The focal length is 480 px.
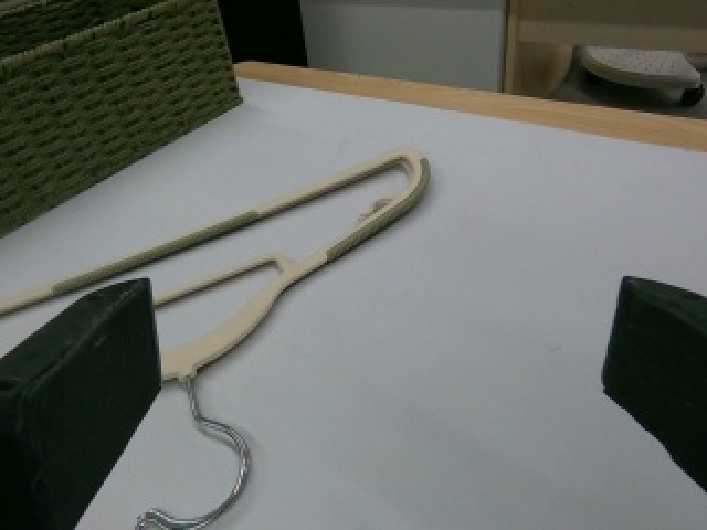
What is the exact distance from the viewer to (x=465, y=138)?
1.341 ft

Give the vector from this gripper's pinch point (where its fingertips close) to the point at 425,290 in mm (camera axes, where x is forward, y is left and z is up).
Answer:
(167, -36, -8)

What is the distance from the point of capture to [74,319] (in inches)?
2.94

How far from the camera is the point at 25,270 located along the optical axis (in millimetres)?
349

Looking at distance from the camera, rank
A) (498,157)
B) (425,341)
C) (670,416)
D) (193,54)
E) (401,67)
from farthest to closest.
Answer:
(401,67) > (193,54) > (498,157) > (425,341) > (670,416)

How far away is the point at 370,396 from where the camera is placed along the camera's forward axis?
231 mm

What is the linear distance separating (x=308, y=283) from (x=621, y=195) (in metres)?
0.21

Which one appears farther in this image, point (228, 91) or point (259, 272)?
point (228, 91)

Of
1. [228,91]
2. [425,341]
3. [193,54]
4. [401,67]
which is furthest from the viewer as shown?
[401,67]

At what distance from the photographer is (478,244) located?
0.30 metres

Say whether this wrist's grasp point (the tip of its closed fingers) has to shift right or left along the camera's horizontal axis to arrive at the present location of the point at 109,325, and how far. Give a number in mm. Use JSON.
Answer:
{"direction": "left", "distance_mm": 44}

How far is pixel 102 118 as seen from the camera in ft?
1.39

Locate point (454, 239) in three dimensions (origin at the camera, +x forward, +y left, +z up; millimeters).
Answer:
(311, -64, 16)

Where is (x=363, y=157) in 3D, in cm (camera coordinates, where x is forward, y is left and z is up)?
(40.8, -0.8, 9.1)

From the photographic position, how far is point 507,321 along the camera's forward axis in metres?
0.26

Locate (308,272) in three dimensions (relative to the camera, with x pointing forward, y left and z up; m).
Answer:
(0.302, 0.029, -0.005)

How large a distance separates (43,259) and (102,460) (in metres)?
0.34

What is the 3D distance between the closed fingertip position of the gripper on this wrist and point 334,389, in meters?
0.14

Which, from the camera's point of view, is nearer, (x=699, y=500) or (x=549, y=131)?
(x=699, y=500)

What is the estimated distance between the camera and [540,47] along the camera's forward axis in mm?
1535

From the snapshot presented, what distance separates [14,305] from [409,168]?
0.969ft

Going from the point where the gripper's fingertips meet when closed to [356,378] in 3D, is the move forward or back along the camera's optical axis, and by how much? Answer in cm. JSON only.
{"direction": "forward", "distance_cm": 12.8}

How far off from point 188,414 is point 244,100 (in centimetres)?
41.0

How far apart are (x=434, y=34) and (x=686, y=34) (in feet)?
2.15

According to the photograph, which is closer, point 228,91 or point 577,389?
point 577,389

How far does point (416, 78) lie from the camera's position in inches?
63.70

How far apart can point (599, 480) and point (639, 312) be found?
13.7cm
